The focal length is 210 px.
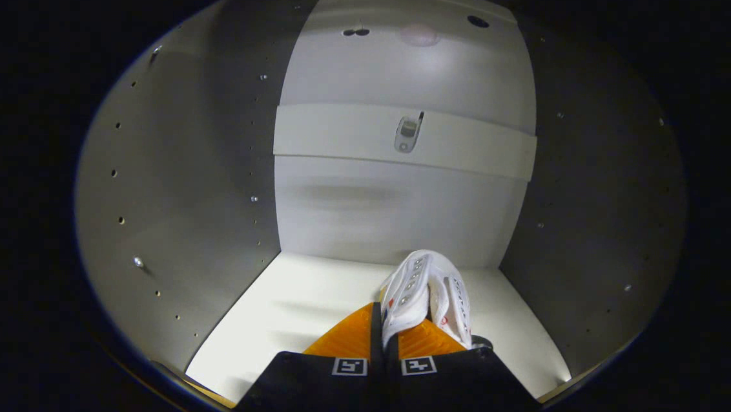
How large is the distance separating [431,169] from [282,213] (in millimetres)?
215

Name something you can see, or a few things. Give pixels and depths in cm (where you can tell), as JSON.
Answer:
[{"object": "white shoe", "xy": [426, 290]}, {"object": "cabinet floor", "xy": [289, 312], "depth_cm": 19.3}, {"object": "flip phone", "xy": [408, 134], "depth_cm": 23.8}, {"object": "back wall", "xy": [399, 66], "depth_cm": 21.2}, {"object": "shoe cabinet", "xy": [179, 183]}, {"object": "wide horizontal rail", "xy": [483, 151], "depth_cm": 23.2}]

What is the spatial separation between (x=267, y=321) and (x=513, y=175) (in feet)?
1.189

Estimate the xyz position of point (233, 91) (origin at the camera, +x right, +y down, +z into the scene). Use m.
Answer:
(-0.134, -0.129, 0.149)

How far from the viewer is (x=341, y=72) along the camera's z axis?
0.725ft

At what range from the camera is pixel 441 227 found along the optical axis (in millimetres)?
273

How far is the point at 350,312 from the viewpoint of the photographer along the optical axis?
0.204 m

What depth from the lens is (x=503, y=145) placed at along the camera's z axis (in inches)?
8.87

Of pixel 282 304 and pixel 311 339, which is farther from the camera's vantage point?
pixel 282 304

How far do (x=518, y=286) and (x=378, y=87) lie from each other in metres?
0.361

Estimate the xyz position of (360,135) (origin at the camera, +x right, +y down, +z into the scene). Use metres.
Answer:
(-0.007, -0.098, 0.244)

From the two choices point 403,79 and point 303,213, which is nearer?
point 403,79

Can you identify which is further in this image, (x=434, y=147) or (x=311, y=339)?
(x=434, y=147)

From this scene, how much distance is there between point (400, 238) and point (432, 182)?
0.323ft

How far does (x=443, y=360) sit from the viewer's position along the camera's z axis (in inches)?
2.25

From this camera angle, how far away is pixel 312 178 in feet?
0.879

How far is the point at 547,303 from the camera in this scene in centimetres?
15.4

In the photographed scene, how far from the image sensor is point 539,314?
0.159 meters
